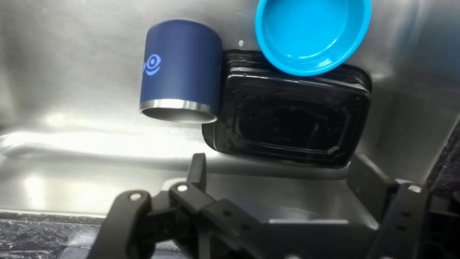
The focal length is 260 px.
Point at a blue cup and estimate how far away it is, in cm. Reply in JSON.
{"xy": [182, 68], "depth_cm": 26.3}
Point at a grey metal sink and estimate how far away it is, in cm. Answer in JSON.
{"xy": [86, 82], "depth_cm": 35.6}
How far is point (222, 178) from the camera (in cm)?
38.1
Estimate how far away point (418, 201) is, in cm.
10.4
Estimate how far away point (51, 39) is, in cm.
33.0
